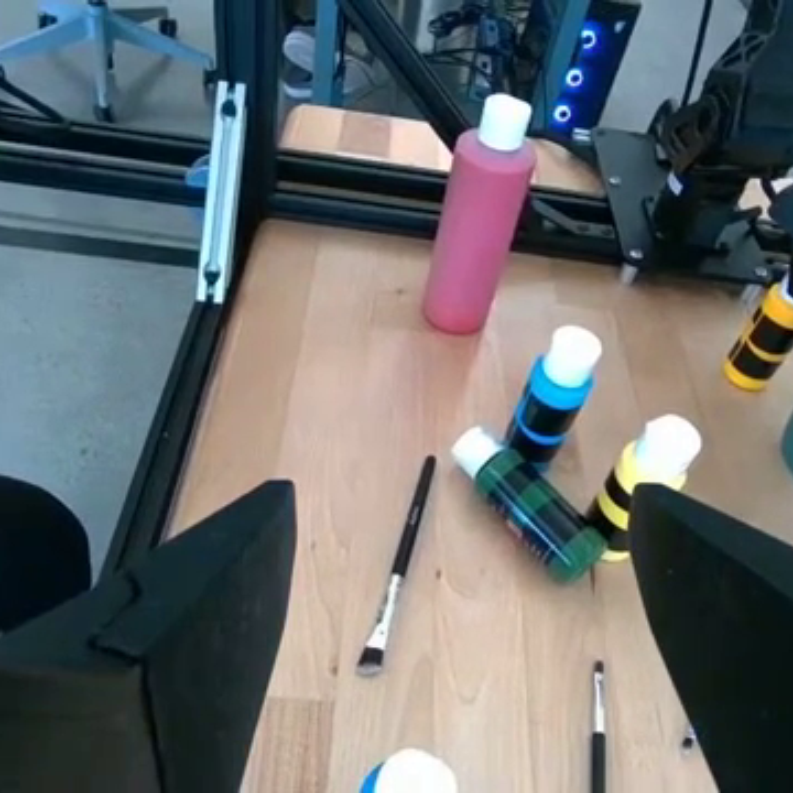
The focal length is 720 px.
> Suppose the blue bottle at 562,375 is slid to the right in the camera's view while the gripper stays still. Relative to the gripper, is the blue bottle at 562,375 moving away from it or toward it?
away from it
> If we cropped this photo down to only its right half, would the blue bottle at 562,375 still be in it?
yes
